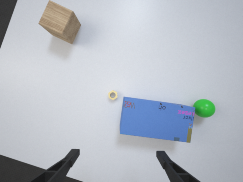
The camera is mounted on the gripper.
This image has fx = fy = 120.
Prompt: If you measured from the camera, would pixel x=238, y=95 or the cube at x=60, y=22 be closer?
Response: The cube at x=60, y=22

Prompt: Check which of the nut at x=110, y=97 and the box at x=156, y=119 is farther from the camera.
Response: The nut

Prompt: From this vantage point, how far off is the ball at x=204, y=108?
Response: 23.5 cm

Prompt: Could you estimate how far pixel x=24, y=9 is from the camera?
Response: 26.0 cm

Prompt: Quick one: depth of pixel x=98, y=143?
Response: 26.6 cm

